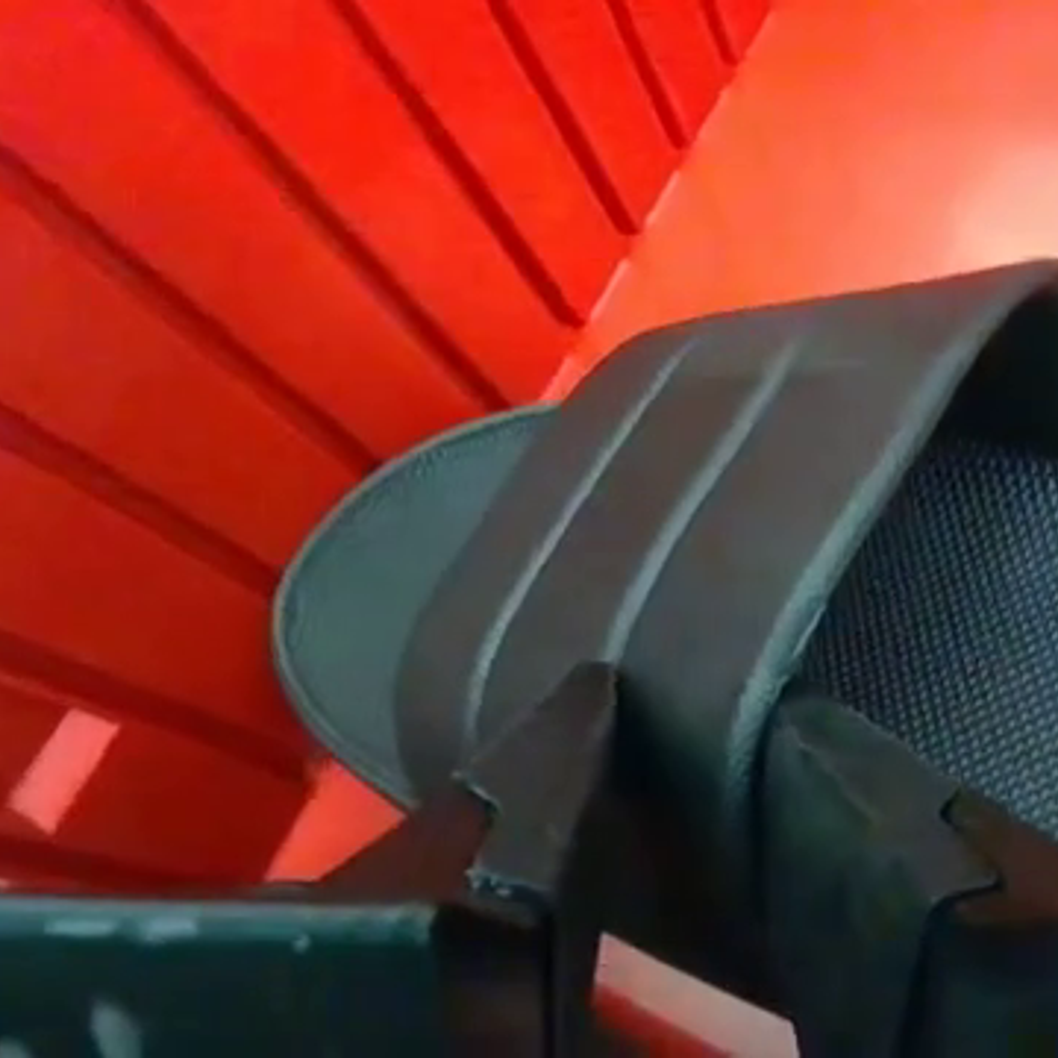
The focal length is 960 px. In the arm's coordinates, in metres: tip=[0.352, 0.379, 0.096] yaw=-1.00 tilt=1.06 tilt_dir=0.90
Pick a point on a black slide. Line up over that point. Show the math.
Black slide: pixel (850, 504)
Where the gripper would land: (681, 704)
Offset right in the picture ≈ 0.026 m
Offset up in the picture ≈ 0.011 m
Picture right, in the arm's axes = (cos(yaw), sin(yaw)) = (cos(-1.00), sin(-1.00)) = (0.540, -0.841)
Picture up, in the arm's axes = (-sin(yaw), cos(yaw)) = (0.841, 0.540)
Move = offset right × picture right + offset up × picture up = 0.026 × (0.540, -0.841) + 0.011 × (0.841, 0.540) = (0.023, -0.016) m
Goal = tip + move = (0.352, 0.379) + (0.023, -0.016) = (0.375, 0.363) m
Distance to move = √(0.023² + (-0.016)²) = 0.028 m
Lined up to begin with (within 0.02 m)? 0.028 ≥ 0.02, so no
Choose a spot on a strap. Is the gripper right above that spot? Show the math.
Strap: pixel (692, 498)
Where the gripper would land: (681, 704)
Offset right in the picture ≈ 0.007 m
Offset up in the picture ≈ 0.022 m
Picture right, in the arm's axes = (cos(yaw), sin(yaw)) = (cos(-1.00), sin(-1.00)) = (0.540, -0.841)
Picture up, in the arm's axes = (-sin(yaw), cos(yaw)) = (0.841, 0.540)
Move = offset right × picture right + offset up × picture up = 0.007 × (0.540, -0.841) + 0.022 × (0.841, 0.540) = (0.022, 0.006) m
Goal = tip + move = (0.352, 0.379) + (0.022, 0.006) = (0.374, 0.385) m
Distance to move = √(0.022² + 0.006²) = 0.023 m
Lined up (within 0.02 m)? 0.023 ≥ 0.02, so no
